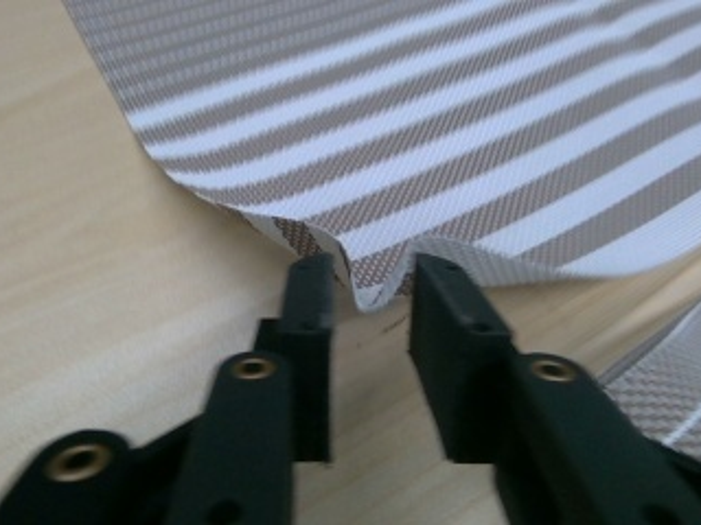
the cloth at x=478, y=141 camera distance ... 18.4 cm
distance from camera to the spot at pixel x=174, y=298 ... 13.8 cm
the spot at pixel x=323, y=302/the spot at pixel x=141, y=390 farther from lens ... the spot at pixel x=141, y=390
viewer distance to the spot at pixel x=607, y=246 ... 16.1 cm
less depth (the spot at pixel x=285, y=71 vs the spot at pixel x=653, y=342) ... the spot at pixel x=653, y=342
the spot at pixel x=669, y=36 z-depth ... 23.3 cm
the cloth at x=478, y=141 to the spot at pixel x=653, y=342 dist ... 9.1 cm
